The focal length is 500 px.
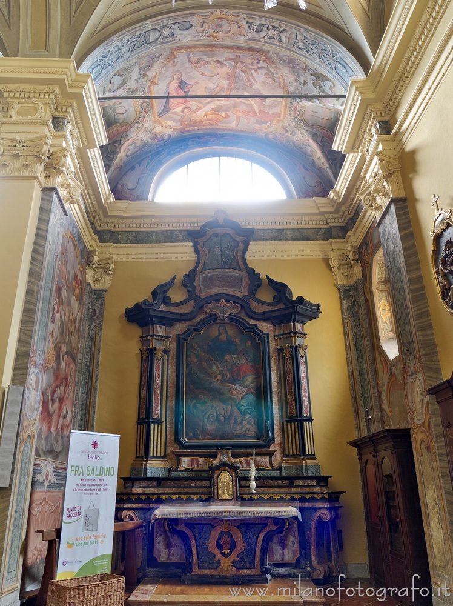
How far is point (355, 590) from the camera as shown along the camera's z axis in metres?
7.19

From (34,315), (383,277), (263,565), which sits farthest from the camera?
(383,277)

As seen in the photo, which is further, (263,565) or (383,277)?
(383,277)

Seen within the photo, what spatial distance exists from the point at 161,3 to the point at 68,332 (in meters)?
5.73

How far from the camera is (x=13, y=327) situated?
231 inches

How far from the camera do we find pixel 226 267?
400 inches

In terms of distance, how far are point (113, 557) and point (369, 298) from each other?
619 centimetres

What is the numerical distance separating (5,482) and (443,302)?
5173mm

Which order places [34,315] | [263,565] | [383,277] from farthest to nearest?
[383,277], [263,565], [34,315]

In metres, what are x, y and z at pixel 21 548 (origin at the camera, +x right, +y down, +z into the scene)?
(-2.31, 2.77, 5.66)

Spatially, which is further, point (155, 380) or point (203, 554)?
point (155, 380)

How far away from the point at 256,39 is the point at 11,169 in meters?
5.27

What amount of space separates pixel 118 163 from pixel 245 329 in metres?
4.67

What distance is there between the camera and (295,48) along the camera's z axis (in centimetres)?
907

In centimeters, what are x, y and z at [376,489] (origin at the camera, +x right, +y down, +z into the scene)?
(226, 281, 756)

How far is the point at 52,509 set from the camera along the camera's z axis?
6.97m

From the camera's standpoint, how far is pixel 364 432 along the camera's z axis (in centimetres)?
898

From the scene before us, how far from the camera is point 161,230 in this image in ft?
34.7

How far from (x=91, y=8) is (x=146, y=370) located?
604cm

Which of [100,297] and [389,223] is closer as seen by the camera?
[389,223]

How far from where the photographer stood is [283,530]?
7551 millimetres

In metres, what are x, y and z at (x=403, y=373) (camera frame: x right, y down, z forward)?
(2.40, 0.95, 6.78)

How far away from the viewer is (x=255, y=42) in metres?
9.26
